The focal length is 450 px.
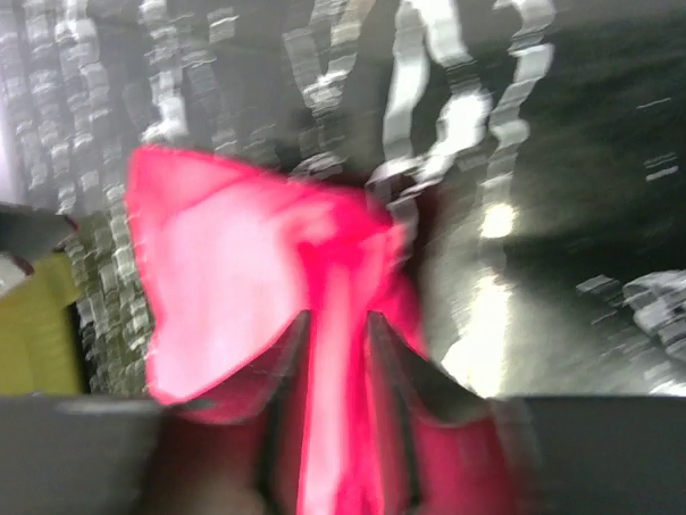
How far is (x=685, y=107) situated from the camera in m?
0.12

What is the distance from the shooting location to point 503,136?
0.490 ft

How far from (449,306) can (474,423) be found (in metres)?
0.14

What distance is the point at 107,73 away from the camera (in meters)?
0.36

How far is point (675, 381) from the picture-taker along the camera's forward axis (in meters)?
0.13

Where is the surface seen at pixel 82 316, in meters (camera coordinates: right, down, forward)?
(-0.336, 0.076, 0.570)

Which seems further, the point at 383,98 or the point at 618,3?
the point at 383,98

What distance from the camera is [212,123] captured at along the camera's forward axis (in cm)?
26.9

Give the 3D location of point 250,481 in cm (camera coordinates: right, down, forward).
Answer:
(-1.2, 2.9, 5.8)

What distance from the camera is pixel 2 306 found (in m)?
0.49

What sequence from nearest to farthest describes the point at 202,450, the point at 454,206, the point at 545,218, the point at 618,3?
the point at 202,450, the point at 618,3, the point at 545,218, the point at 454,206

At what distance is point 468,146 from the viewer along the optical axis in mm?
159

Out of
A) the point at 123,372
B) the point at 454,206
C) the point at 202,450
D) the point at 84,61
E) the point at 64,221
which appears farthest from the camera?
the point at 123,372

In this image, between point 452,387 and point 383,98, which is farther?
point 383,98

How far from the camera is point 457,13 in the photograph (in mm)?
152

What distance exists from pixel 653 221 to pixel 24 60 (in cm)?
63.7

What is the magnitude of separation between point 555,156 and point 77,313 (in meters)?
0.61

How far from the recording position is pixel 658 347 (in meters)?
0.13

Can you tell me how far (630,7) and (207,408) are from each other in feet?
0.47

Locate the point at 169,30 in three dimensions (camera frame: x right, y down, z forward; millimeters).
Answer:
(-110, -144, 281)

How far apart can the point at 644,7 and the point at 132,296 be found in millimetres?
433

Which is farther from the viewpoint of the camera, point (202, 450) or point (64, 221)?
point (64, 221)

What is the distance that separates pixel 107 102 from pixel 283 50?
235 mm
